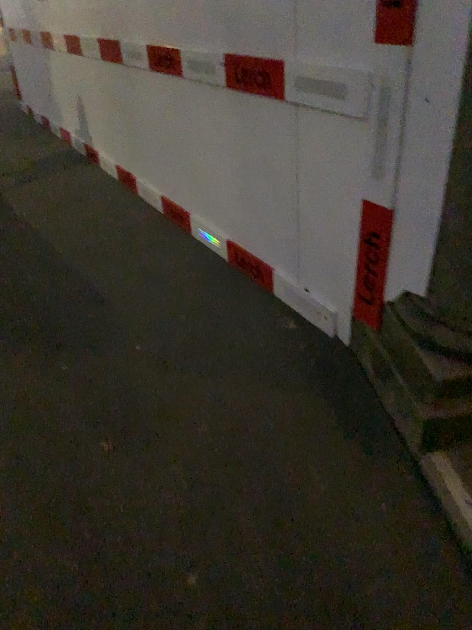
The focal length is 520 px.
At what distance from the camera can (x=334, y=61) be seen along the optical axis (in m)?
1.80

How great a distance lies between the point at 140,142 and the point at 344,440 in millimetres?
2857

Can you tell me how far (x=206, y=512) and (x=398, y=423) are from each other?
73 cm

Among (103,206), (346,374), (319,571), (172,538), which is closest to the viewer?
(319,571)

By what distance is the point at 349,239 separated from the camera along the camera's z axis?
2066 mm

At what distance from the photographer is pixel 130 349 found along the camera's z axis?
7.93ft

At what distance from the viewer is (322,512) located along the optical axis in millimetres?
1622

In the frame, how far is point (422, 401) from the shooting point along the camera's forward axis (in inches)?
68.1

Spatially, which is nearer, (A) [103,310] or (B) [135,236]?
(A) [103,310]

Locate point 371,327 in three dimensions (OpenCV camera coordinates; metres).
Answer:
(0.54, 0.08, 2.05)

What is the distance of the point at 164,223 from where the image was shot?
3695 millimetres

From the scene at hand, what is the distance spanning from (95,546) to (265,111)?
1.85m

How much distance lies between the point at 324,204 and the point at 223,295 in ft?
2.78

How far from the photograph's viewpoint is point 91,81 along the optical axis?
4.49 m

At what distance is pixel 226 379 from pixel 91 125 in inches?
146

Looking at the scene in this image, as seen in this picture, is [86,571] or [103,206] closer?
[86,571]

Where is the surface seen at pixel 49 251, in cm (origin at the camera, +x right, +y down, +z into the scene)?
(-122, -37, 342)

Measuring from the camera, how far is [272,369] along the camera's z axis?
2230 millimetres

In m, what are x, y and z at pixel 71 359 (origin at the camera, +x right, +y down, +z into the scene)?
(-0.75, 0.23, 2.38)

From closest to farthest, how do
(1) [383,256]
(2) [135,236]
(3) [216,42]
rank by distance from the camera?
(1) [383,256] < (3) [216,42] < (2) [135,236]

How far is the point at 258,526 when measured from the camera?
5.24 feet

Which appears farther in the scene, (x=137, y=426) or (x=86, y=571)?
(x=137, y=426)

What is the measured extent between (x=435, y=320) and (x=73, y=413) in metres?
1.41
